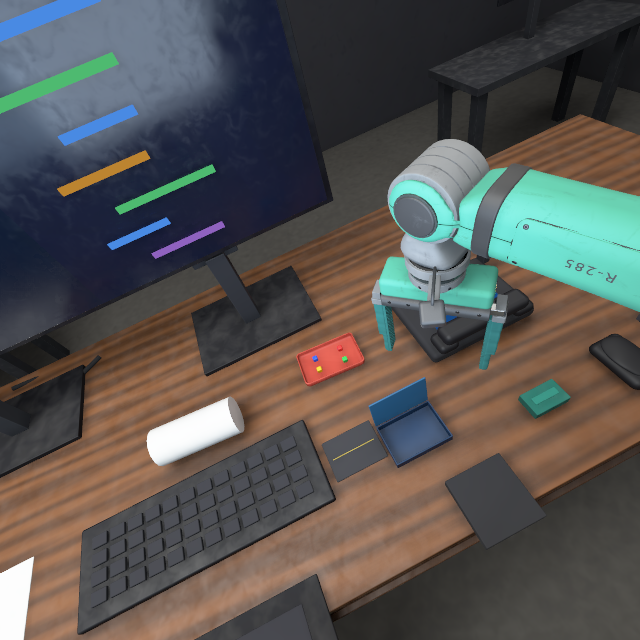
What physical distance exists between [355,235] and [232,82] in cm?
65.6

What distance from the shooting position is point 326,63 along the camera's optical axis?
2.695 metres

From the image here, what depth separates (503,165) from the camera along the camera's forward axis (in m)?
1.254

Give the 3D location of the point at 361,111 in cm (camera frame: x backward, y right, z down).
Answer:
(-304.0, 35.3, -177.2)

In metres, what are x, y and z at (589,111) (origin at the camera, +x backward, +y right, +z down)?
(-2.577, 1.941, -1.502)

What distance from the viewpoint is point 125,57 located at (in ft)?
1.837

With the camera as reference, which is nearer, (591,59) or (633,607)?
(633,607)

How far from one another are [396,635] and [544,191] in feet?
4.603

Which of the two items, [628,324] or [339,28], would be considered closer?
[628,324]

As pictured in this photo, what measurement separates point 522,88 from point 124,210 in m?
3.541

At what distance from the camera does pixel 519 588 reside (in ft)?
3.717

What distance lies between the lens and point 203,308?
1152mm

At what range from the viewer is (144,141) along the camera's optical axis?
64.6 centimetres

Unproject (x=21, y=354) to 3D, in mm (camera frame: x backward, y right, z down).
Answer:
(-2438, -2034, 235)

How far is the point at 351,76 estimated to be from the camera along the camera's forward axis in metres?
2.823

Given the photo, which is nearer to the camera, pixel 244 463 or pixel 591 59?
pixel 244 463

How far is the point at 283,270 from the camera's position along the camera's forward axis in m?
1.172

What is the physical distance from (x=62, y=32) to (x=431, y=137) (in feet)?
9.418

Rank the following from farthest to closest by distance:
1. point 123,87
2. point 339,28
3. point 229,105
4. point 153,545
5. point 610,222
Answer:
point 339,28, point 153,545, point 229,105, point 123,87, point 610,222

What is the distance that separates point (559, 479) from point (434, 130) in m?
2.960

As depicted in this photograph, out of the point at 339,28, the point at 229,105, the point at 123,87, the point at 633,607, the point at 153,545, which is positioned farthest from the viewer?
the point at 339,28

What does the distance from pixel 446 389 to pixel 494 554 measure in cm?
79.3

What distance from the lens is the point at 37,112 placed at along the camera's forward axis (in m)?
0.564
